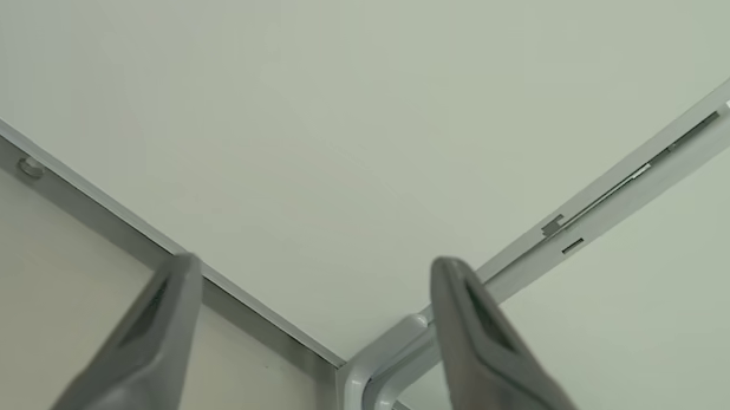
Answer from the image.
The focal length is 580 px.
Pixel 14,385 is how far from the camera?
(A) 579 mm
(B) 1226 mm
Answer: (A) 579 mm
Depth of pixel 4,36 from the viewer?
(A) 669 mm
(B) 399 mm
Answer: (A) 669 mm
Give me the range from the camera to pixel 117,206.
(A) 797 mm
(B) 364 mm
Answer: (A) 797 mm
